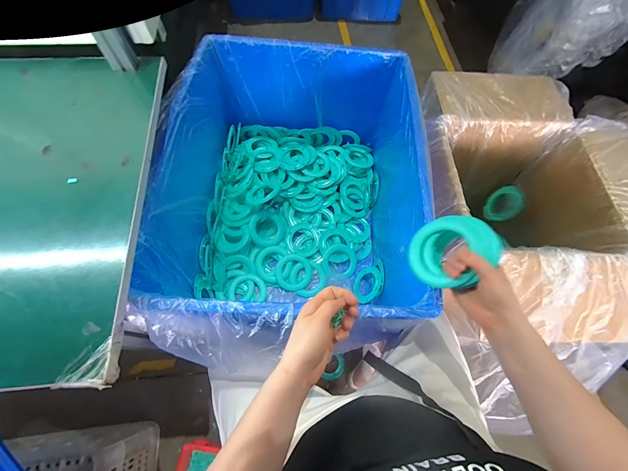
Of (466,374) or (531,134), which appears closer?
(466,374)

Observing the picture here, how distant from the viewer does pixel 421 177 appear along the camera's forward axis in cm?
58.1

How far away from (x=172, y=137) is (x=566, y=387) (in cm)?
75.9

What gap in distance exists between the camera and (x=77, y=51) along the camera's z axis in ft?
1.996

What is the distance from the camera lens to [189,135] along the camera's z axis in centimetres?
68.4

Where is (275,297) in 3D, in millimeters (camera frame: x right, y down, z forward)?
(-111, 179, 827)

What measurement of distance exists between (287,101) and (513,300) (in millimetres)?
804

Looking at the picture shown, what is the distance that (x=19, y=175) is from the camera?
0.476m

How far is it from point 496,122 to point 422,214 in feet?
1.326

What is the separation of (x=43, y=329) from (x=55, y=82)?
1.662ft

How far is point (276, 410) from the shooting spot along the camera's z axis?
296 mm

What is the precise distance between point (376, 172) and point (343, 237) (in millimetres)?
245

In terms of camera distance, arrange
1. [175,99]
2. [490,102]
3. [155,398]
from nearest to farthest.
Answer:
[175,99] → [490,102] → [155,398]

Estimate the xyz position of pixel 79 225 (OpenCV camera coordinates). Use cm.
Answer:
(-36.2, -1.5, 44.4)

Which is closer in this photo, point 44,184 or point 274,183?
point 44,184

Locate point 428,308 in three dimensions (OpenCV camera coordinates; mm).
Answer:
(189, 122, 477)

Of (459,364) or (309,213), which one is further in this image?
(309,213)

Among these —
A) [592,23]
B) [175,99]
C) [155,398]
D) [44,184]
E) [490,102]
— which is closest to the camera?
[44,184]

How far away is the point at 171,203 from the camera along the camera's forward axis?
2.004 feet

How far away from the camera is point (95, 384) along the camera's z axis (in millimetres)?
359

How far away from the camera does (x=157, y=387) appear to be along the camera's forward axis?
101.3 cm

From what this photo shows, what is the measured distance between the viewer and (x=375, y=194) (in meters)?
0.909

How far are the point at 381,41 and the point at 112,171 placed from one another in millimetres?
2062
